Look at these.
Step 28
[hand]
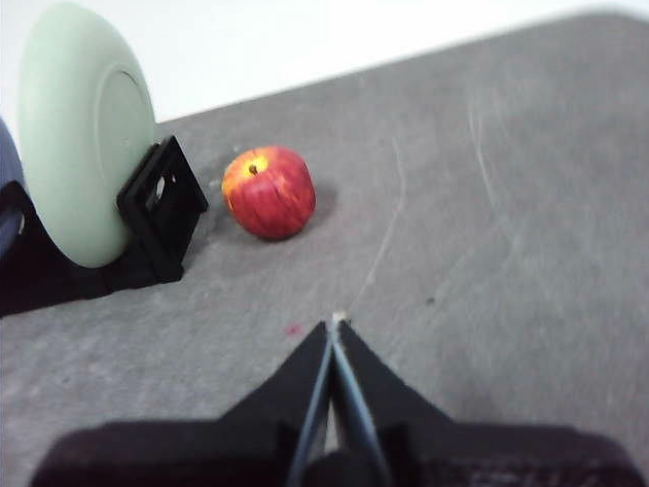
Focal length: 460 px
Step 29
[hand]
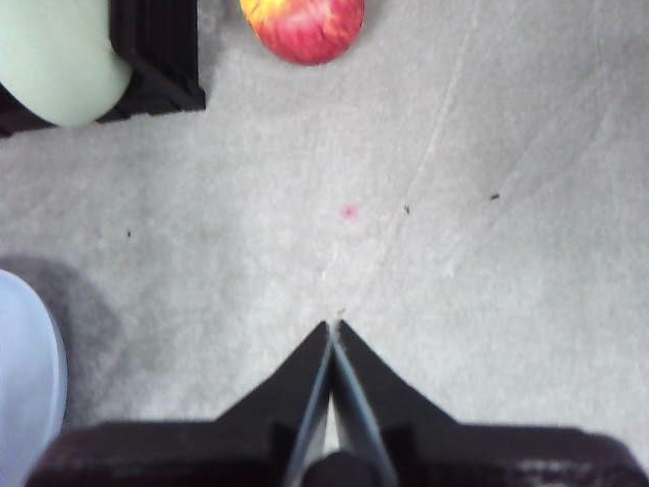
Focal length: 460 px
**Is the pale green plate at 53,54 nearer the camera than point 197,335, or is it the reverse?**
The pale green plate at 53,54.

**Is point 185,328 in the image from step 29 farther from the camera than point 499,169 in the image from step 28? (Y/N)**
N.

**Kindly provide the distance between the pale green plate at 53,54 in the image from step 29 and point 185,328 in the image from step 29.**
180 millimeters.

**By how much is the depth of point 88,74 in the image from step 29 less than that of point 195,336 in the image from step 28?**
74 millimeters.

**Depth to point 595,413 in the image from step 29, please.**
255 millimeters.

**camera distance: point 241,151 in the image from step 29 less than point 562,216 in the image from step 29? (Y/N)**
N.

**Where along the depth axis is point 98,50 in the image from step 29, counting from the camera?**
251 millimeters.

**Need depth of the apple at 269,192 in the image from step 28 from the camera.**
346 millimeters.

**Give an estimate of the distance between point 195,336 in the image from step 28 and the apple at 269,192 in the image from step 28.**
115 millimeters.

